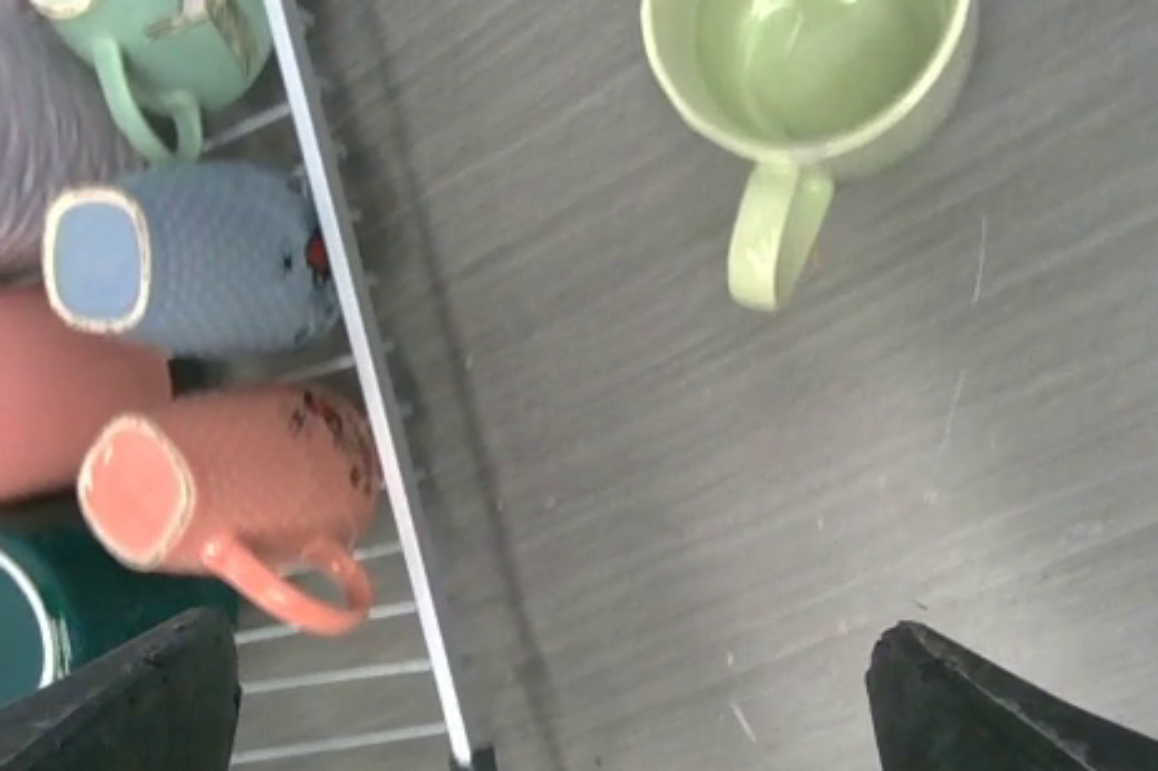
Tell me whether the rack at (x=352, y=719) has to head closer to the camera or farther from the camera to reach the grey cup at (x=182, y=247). closer
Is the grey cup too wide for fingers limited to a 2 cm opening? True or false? true
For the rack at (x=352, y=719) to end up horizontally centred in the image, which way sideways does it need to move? right
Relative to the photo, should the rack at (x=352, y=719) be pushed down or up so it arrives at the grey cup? up
